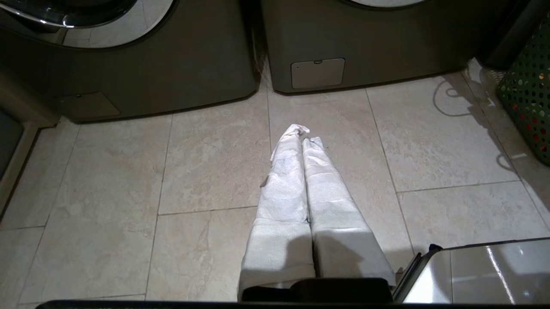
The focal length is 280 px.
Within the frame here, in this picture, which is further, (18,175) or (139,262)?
(18,175)

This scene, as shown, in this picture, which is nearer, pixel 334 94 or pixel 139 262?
pixel 139 262

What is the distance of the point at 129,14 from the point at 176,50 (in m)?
0.14

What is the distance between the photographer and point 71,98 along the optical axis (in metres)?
0.85

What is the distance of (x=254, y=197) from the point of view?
0.80 metres

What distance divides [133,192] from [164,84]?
0.34 metres

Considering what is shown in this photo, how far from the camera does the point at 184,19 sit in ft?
2.23

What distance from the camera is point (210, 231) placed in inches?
29.69

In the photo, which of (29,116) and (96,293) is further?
(29,116)

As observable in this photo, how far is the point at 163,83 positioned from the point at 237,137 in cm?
27.7

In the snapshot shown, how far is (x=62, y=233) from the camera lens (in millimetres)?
787

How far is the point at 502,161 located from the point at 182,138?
962mm

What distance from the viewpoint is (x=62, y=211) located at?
0.82 m

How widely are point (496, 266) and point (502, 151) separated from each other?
51.7cm

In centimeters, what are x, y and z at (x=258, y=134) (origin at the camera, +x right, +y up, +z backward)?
(-5.2, 6.9, -89.7)

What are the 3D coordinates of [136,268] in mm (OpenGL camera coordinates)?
(-364, -295, -723)

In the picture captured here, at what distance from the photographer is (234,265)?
708mm

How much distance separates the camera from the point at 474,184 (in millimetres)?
748

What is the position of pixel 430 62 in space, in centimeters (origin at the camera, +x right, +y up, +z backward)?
(50.2, 30.1, -88.7)

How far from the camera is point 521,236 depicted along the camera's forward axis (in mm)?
673

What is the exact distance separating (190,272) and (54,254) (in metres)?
0.40
